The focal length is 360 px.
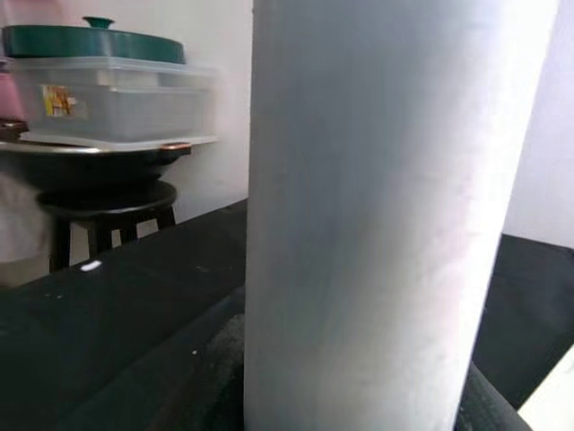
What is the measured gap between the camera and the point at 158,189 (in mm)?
807

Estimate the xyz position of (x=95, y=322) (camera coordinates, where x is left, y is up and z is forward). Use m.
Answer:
(0.179, -0.104, 0.337)

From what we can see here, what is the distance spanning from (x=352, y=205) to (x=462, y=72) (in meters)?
0.023

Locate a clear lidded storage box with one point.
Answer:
(108, 98)

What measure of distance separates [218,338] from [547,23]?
0.075 metres

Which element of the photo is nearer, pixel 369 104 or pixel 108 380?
pixel 369 104

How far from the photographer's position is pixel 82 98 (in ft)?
2.210

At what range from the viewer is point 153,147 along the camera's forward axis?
702 millimetres

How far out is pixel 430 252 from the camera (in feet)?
0.174

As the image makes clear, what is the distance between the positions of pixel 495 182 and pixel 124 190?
2.702ft

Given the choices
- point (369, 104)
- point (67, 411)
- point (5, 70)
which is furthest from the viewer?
point (5, 70)

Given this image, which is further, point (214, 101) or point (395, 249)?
point (214, 101)

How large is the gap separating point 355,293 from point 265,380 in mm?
23

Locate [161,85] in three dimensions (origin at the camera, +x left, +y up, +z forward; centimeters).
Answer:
(24.7, 24.8, 71.2)

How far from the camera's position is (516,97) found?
1.97 inches

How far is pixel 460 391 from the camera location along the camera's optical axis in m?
0.061

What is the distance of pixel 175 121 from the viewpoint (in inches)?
29.93

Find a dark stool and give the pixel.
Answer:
(108,210)

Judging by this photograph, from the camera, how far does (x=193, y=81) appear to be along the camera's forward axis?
758 mm
